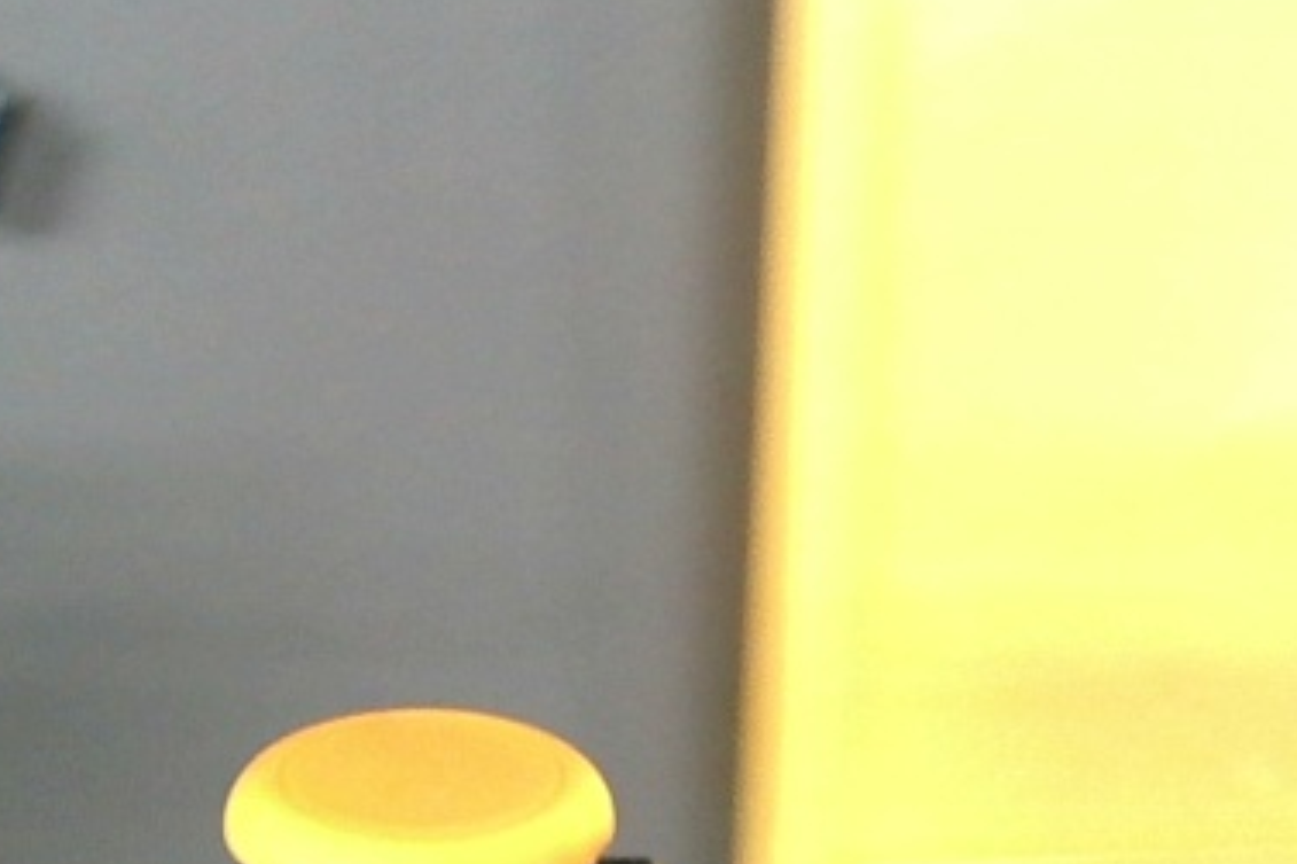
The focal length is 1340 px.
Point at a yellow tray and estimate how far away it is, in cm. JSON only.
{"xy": [1174, 666], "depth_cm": 39.1}
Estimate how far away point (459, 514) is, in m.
0.37
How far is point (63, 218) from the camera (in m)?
0.34
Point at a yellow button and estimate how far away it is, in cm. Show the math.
Pixel: (411, 820)
Opposite edges: (225, 826), (614, 826)
Span in the image = 614 - 225 = 389 px
Real span ≈ 3.9 cm
Distance = focal length × real span / span in the image = 1340 × 3.9 / 389 = 13.4 cm
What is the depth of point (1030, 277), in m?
0.36
